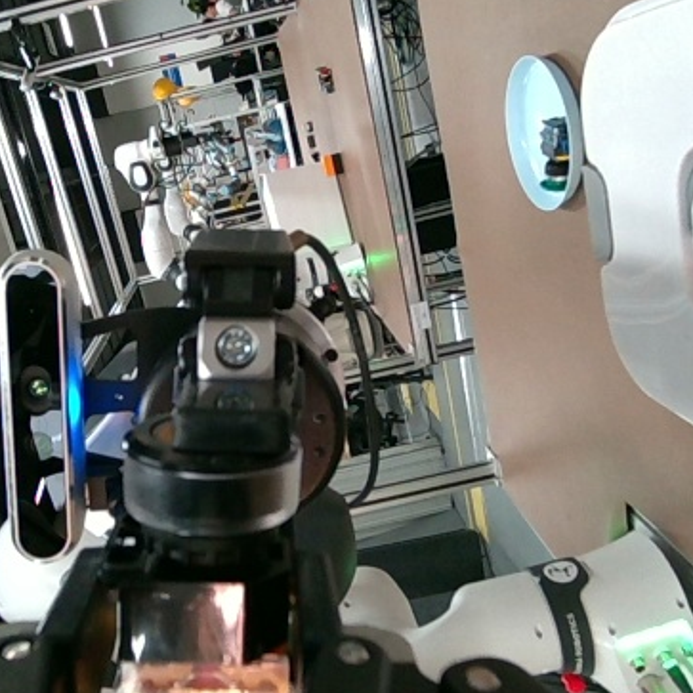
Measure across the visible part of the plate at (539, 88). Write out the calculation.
Physical span ≈ 17.4 cm
Opposite edges: (533, 57), (555, 208)
Span in the image = sqrt((555 - 533)^2 + (208 - 57)^2) = 153 px
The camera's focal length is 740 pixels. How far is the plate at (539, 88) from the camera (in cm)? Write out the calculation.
Distance = focal length * physical span / span in the image = 740 * 17.4 / 153 = 84.2 cm
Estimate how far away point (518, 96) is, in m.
0.90
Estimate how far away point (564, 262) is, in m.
0.93
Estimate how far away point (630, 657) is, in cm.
76.7
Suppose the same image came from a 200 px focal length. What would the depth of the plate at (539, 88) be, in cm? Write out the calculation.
Distance = focal length * physical span / span in the image = 200 * 17.4 / 153 = 22.7 cm
